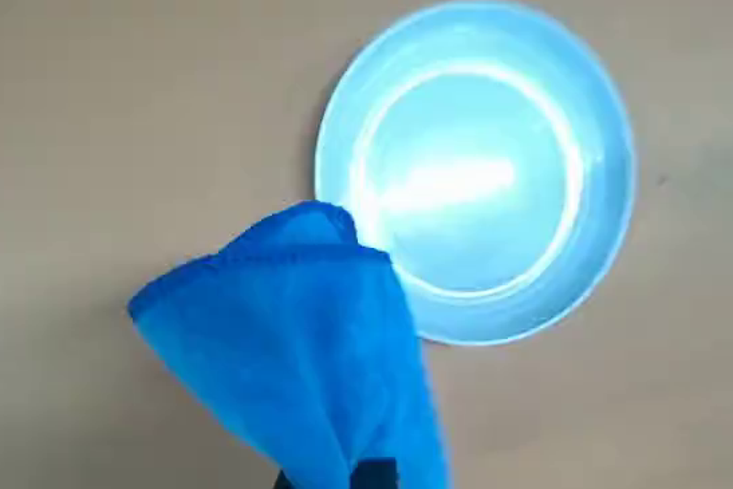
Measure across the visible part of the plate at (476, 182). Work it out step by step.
Real size ≈ 19.7 cm
Edge pixels: (383, 31), (586, 298)
Apparent size = √((586 - 383)² + (298 - 31)²) = 335 px
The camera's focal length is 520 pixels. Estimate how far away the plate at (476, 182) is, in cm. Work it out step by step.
Depth = focal length · real size / apparent size = 520 · 19.7 / 335 = 30.6 cm
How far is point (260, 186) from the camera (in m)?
0.305
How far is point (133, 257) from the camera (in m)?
0.297
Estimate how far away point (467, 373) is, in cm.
34.4
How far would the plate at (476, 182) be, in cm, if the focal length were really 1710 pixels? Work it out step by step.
Depth = focal length · real size / apparent size = 1710 · 19.7 / 335 = 100.6 cm
